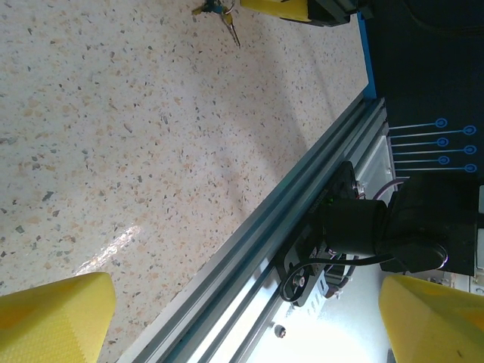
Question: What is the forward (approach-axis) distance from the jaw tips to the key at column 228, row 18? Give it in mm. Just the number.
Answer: 193

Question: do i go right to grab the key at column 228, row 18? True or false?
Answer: False

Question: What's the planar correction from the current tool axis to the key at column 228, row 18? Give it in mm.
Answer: left 16, up 82

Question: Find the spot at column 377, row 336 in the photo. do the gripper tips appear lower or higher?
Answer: Higher

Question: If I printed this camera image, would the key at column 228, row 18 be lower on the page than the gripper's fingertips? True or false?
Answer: False

